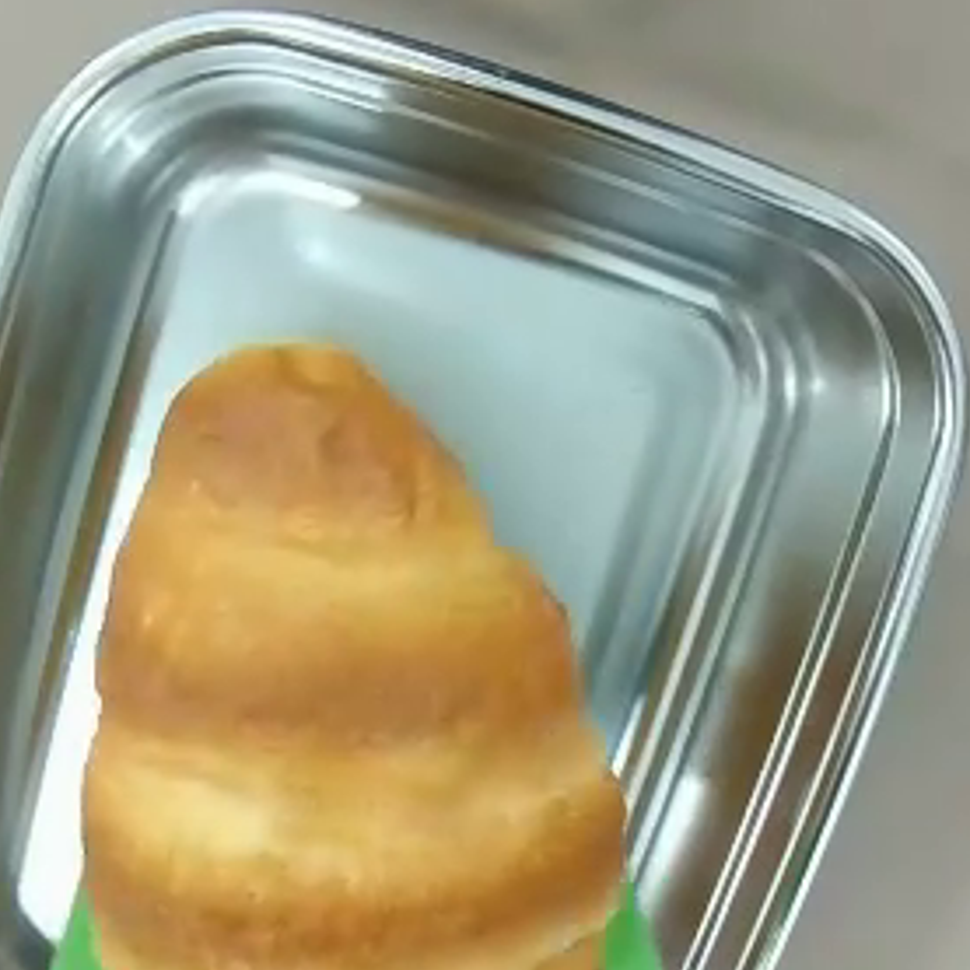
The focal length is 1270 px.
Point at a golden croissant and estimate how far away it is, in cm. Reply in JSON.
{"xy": [351, 810], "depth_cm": 10.1}
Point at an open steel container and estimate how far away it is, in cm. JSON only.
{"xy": [856, 530], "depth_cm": 17.1}
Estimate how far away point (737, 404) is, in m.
0.205
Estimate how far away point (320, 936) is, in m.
0.100
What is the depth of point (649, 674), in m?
0.215
